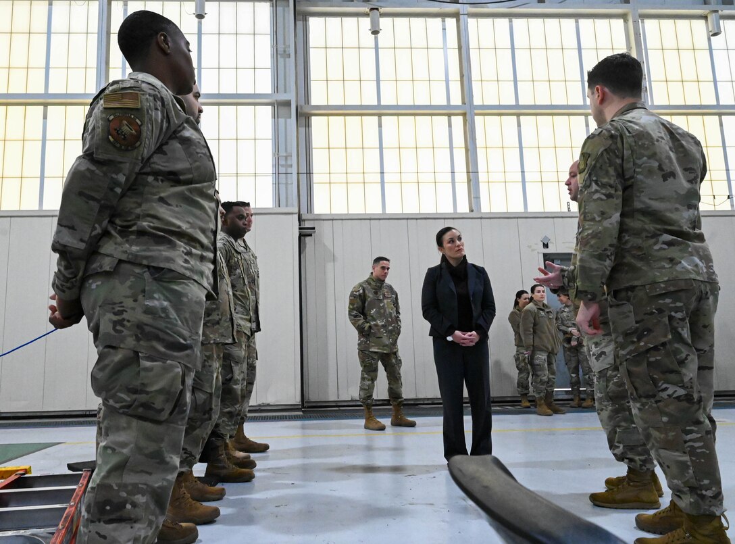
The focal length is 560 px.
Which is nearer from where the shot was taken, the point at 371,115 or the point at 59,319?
the point at 59,319

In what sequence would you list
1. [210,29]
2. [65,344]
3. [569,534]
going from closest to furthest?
[569,534] → [65,344] → [210,29]

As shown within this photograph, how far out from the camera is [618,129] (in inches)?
92.0

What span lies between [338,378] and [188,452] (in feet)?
21.6

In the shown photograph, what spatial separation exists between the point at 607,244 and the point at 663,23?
37.6ft

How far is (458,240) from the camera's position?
13.2 feet

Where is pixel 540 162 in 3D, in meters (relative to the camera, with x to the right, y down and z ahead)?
(3.36, -2.13, 10.85)

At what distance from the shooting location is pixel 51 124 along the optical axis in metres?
9.97

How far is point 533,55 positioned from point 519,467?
935 cm

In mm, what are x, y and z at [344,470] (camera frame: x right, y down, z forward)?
(-164, 1436, 4043)

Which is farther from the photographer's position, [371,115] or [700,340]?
[371,115]

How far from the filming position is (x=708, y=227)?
10.3m

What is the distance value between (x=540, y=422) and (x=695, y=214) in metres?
4.87

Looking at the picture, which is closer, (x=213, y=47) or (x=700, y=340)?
(x=700, y=340)

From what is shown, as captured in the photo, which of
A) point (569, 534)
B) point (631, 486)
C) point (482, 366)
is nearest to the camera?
point (569, 534)

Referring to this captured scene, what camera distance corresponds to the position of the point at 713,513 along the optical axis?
2062mm

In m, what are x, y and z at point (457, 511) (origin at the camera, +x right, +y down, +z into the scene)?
(0.47, 1.24, 2.90)

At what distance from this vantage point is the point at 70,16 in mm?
10195

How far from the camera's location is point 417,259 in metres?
9.83

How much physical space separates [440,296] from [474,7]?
8847 mm

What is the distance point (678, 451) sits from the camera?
2094 mm

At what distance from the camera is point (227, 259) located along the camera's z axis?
14.3 ft

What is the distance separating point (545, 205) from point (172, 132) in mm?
9719
